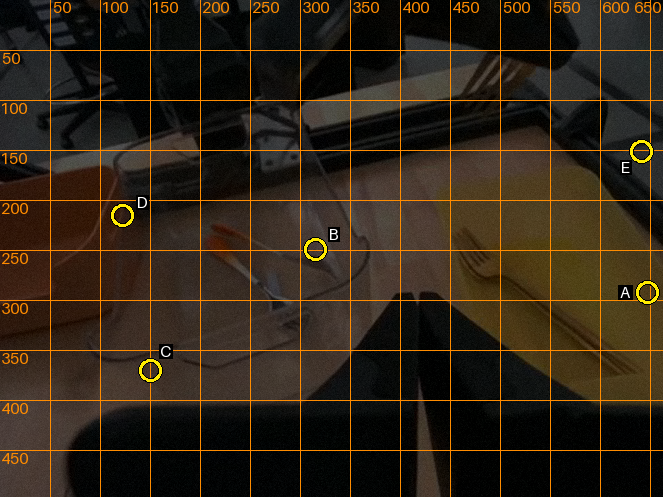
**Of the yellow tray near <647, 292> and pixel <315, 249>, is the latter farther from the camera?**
yep

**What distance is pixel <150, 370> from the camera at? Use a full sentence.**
By my estimate, pixel <150, 370> is 36.6 centimeters from the camera.

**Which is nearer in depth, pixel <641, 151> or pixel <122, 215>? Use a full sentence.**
The nearer to the camera, of pixel <641, 151> and pixel <122, 215>, is pixel <122, 215>.

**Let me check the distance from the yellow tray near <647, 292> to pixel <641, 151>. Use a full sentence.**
Between the yellow tray near <647, 292> and pixel <641, 151>, the distance is 179.5 centimeters.

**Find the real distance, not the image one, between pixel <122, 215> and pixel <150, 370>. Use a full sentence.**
The Euclidean distance from pixel <122, 215> to pixel <150, 370> measures 15.2 centimeters.

